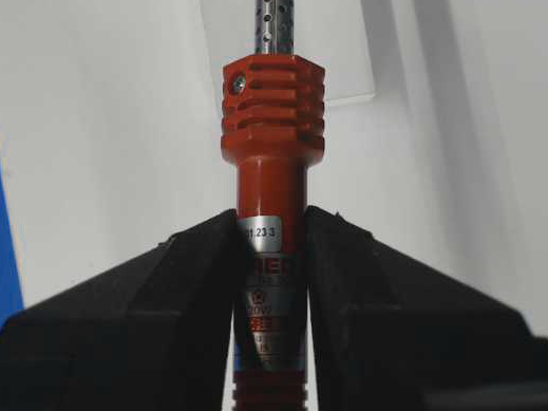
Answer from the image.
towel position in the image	Can't see any towel.
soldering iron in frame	Yes.
